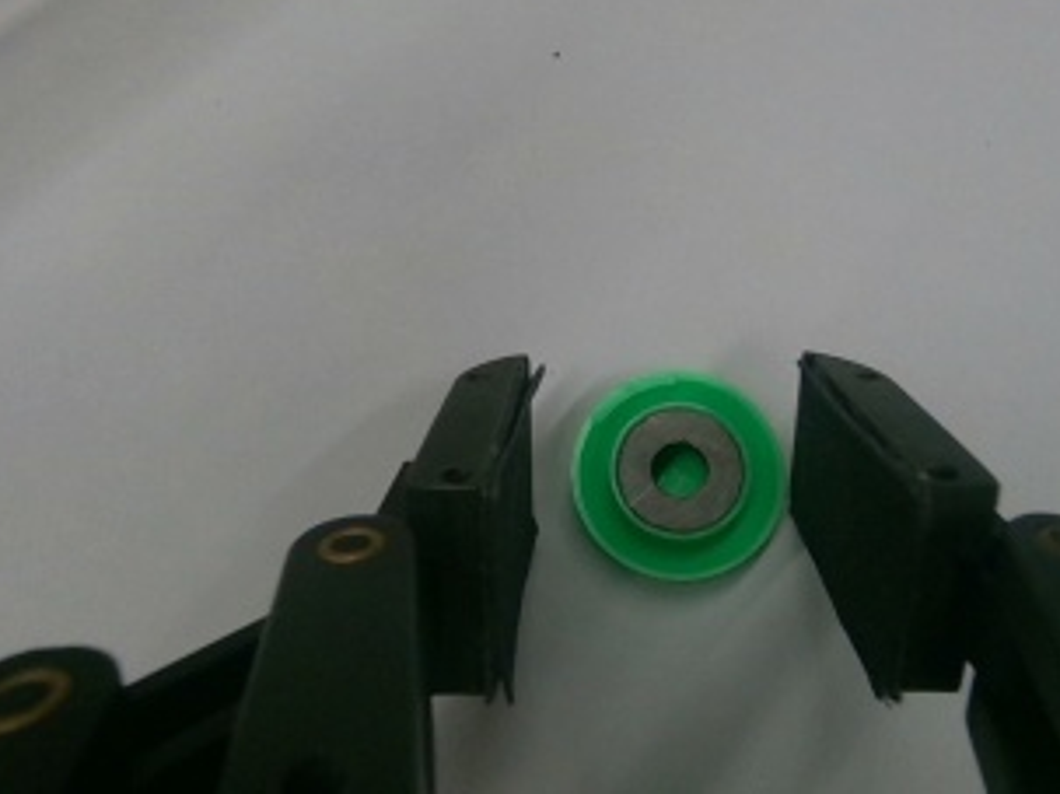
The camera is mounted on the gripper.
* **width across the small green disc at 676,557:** 2.9 cm
